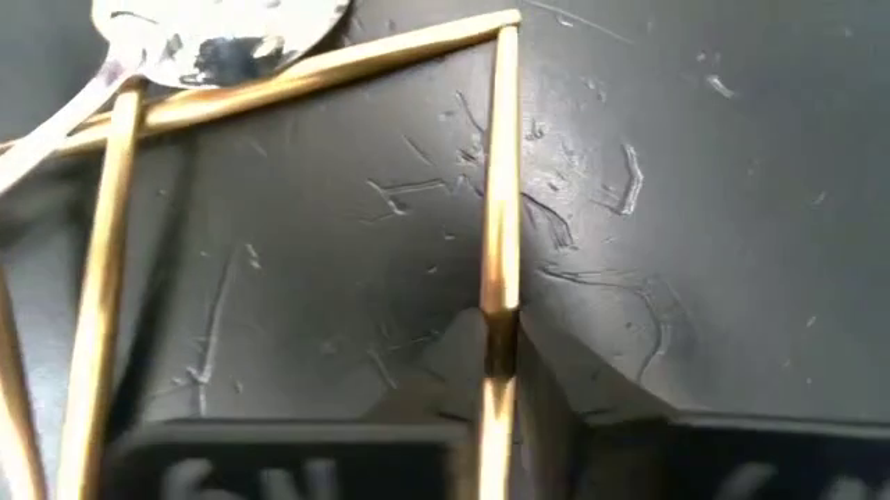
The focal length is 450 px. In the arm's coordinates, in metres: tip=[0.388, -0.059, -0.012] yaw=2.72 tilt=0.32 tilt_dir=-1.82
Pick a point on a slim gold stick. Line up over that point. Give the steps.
Slim gold stick: at (497, 264)
Where the gripper would land: (491, 329)
Error right in the image ~ 0.000 m
Error up in the image ~ 0.017 m
Image right, in the arm's axes = (cos(yaw), sin(yaw)) = (cos(2.72), sin(2.72)) = (-0.912, 0.409)
Image up, in the arm's axes = (-sin(yaw), cos(yaw)) = (-0.409, -0.912)
Move = error right * image right + error up * image up = 0.000 * (-0.912, 0.409) + 0.017 * (-0.409, -0.912) = (-0.007, -0.016) m
New position = tip + move = (0.388, -0.059) + (-0.007, -0.016) = (0.381, -0.075) m
Length of the move = sqrt((-0.007)**2 + (-0.016)**2) = 0.017 m
Lined up before moving (within 0.02 m)? 0.017 < 0.02, so yes
